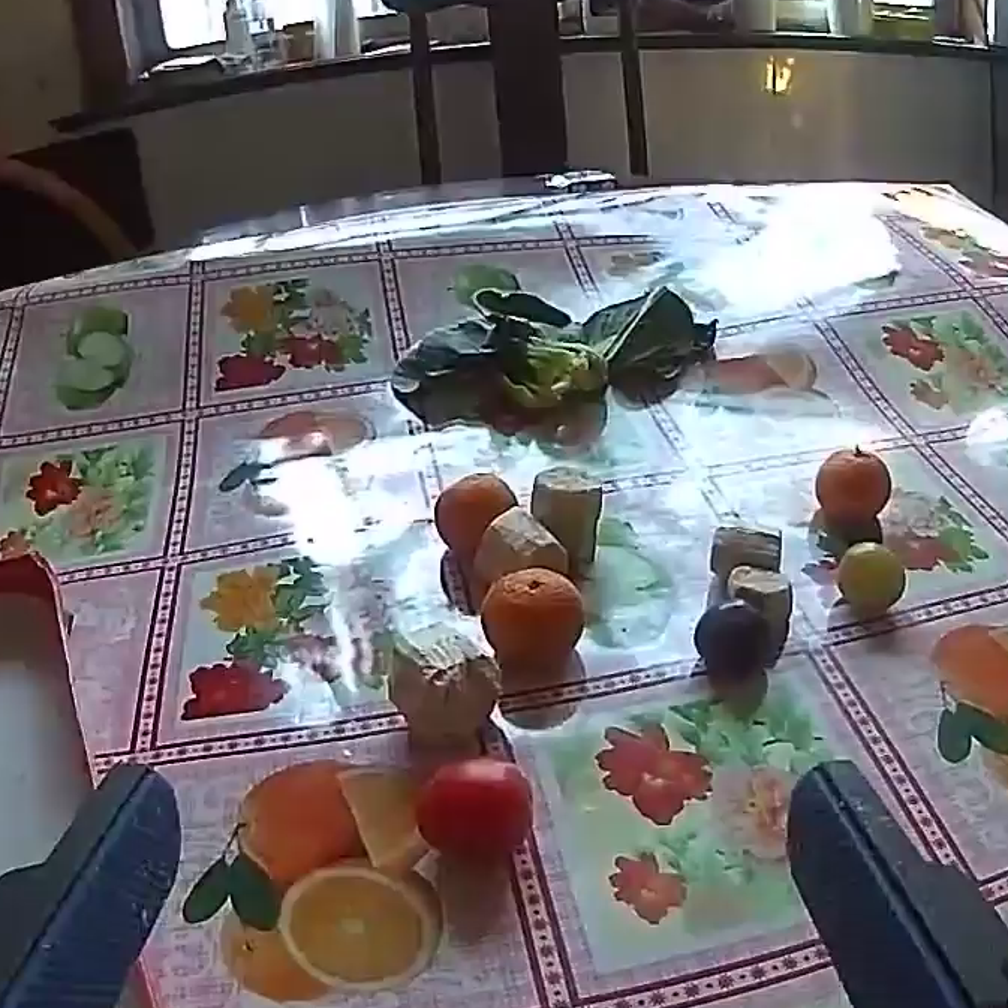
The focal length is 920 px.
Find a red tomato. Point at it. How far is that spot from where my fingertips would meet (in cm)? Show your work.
Where the fingertips would meet: pixel (478, 765), depth ≈ 13.1 cm
Red tomato: pixel (472, 803), depth ≈ 25.6 cm
Forward = object depth - fingertip depth = 25.6 - 13.1 = 12.5 cm
Right of the fingertips ≈ -0.2 cm
Down from the fingertips ≈ 4.5 cm
Total distance = sqrt(forward^2 + right^2 + down^2) = sqrt(12.5^2 + (-0.2)^2 + 4.5^2) = 13.3 cm
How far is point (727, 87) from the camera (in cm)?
159.8
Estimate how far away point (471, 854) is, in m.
0.263
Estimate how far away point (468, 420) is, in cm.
48.8
